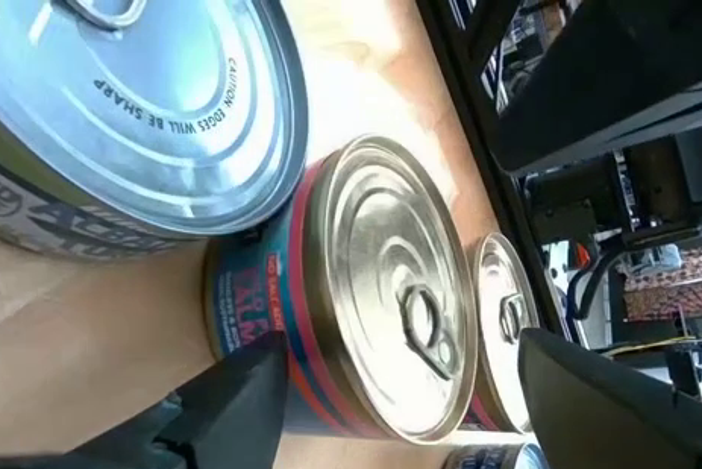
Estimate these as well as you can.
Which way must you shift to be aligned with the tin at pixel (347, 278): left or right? Left.
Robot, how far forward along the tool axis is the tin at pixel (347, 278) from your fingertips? 10 millimetres.
